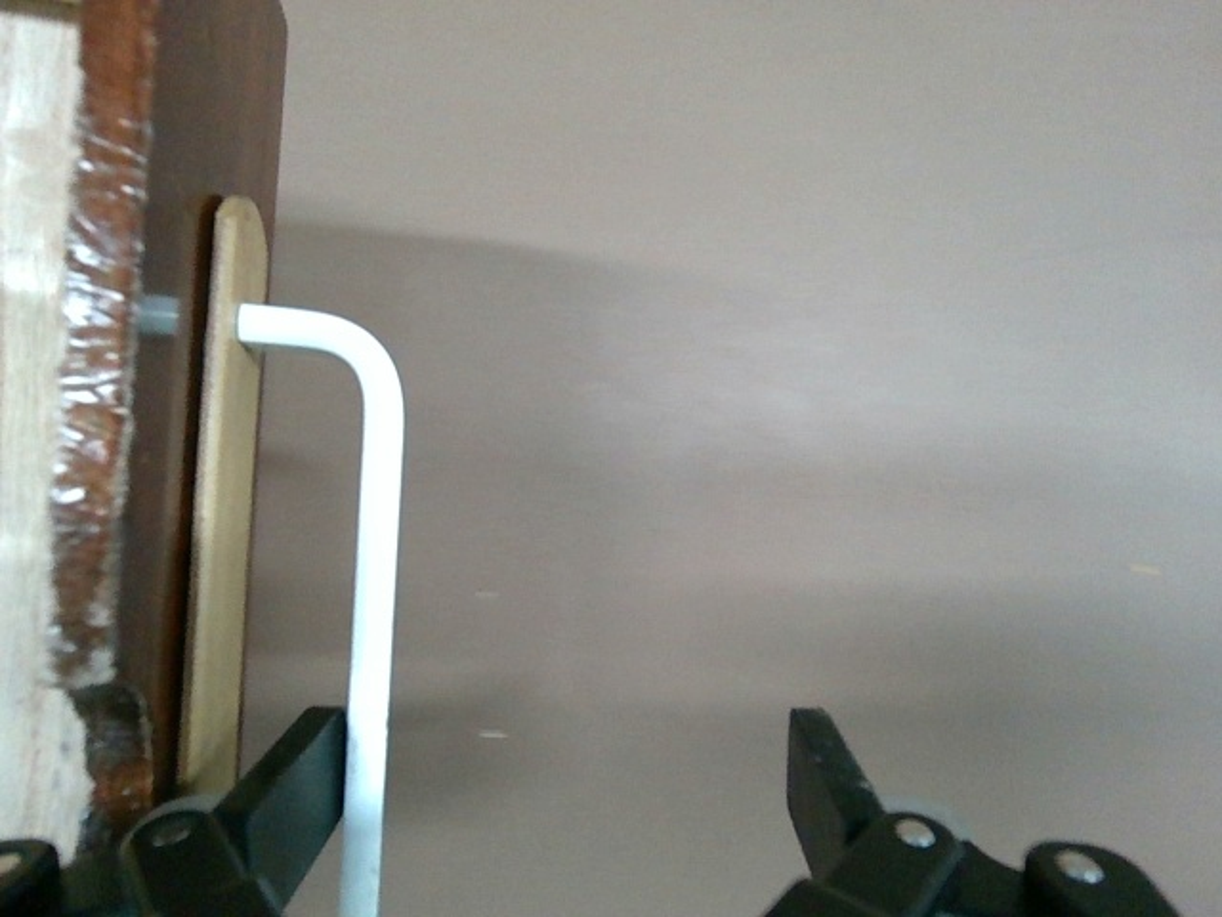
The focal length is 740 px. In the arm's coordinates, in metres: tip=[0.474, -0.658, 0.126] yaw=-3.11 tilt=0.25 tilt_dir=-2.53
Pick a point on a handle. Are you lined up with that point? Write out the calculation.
Handle: at (377, 575)
Going straight down, the gripper lands at: (523, 640)
Error right in the picture ≈ -0.039 m
Error up in the picture ≈ 0.041 m
Picture right, in the arm's axes = (cos(yaw), sin(yaw)) = (cos(-3.11), sin(-3.11)) = (-1.000, -0.032)
Picture up, in the arm's axes = (-sin(yaw), cos(yaw)) = (0.032, -1.000)
Move = error right · picture right + error up · picture up = -0.039 · (-1.000, -0.032) + 0.041 · (0.032, -1.000) = (0.040, -0.040) m
Goal = tip + move = (0.474, -0.658) + (0.040, -0.040) = (0.514, -0.698) m
Distance to move = √(0.040² + (-0.040)²) = 0.057 m
Lined up (within 0.02 m)? 0.057 ≥ 0.02, so no
